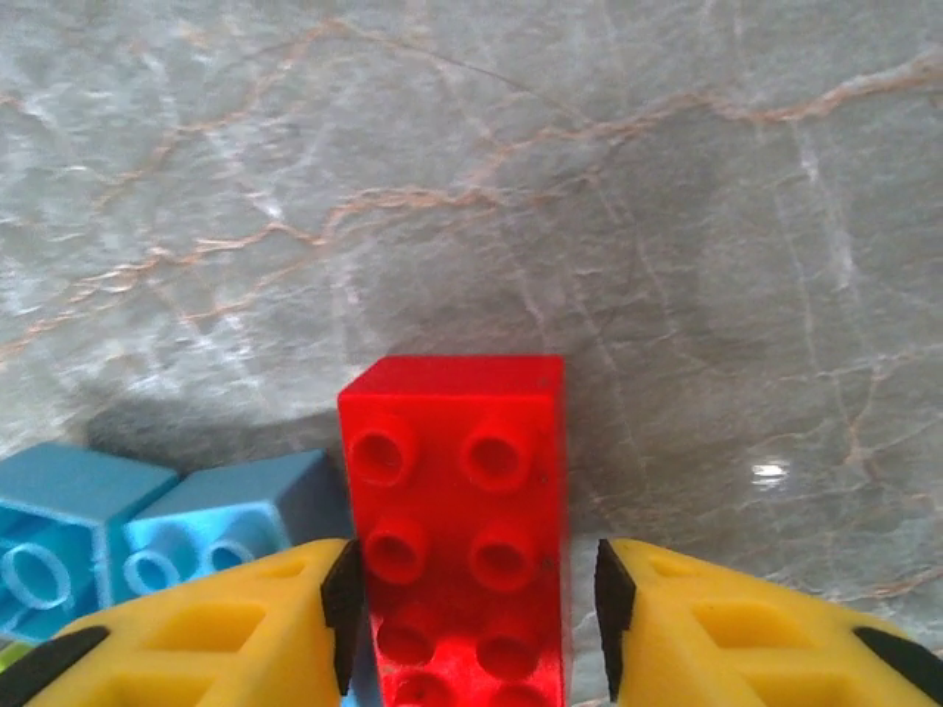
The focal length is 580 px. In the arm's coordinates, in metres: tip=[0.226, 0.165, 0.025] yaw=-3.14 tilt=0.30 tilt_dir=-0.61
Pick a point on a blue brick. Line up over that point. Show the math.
Blue brick: pixel (67, 497)
Where the gripper would land: (479, 565)
Offset right in the image ≈ -0.074 m
Offset up in the image ≈ 0.006 m
Image right, in the arm's axes = (cos(yaw), sin(yaw)) = (cos(-3.14), sin(-3.14)) = (-1.000, -0.002)
Image up, in the arm's axes = (-sin(yaw), cos(yaw)) = (0.002, -1.000)
Move = offset right × image right + offset up × image up = -0.074 × (-1.000, -0.002) + 0.006 × (0.002, -1.000) = (0.074, -0.006) m
New position = tip + move = (0.226, 0.165) + (0.074, -0.006) = (0.300, 0.159) m
Distance to move = √(0.074² + (-0.006)²) = 0.074 m
Lined up to begin with (within 0.02 m)? 0.074 ≥ 0.02, so no
